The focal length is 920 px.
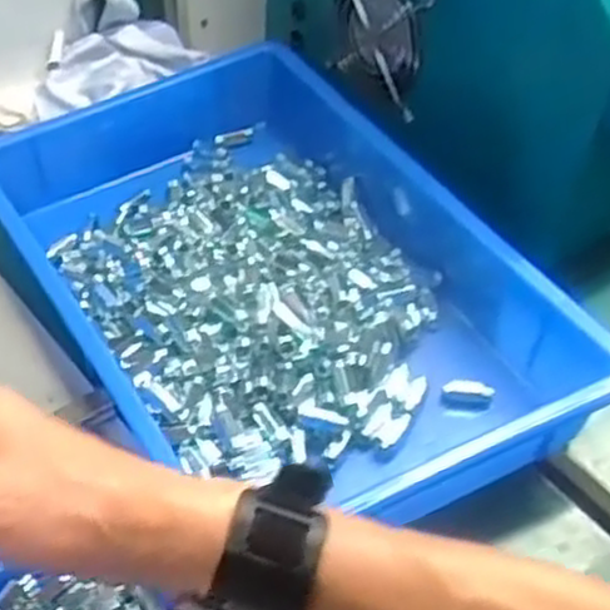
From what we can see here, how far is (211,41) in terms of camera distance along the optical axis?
0.743 metres

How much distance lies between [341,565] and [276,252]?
0.269 m

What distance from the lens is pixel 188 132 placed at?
69.3 centimetres

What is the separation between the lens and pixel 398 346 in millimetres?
553

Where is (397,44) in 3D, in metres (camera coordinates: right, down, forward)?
(0.055, -0.162, 0.630)

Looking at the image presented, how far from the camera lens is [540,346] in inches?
21.30

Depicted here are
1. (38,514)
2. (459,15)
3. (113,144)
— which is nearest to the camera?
(38,514)

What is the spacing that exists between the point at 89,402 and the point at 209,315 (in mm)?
87

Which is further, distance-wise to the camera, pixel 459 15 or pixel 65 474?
pixel 459 15

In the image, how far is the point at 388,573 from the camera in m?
0.336

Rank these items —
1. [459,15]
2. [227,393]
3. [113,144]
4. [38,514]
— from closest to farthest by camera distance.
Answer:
[38,514]
[227,393]
[459,15]
[113,144]

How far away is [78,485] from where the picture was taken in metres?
0.328

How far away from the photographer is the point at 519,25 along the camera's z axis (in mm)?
560

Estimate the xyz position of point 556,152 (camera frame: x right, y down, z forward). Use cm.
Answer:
(13.9, -8.3, 57.1)

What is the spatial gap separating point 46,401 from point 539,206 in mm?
314

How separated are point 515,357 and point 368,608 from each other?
0.256 meters

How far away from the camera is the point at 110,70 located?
26.51 inches

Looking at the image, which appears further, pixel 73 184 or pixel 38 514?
pixel 73 184

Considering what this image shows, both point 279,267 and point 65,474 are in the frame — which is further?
point 279,267

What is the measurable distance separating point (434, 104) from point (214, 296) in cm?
20.2

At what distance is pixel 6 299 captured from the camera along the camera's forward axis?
0.558 meters

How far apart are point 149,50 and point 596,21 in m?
0.316

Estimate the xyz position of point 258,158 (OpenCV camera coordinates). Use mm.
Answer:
(-36, -104, 685)
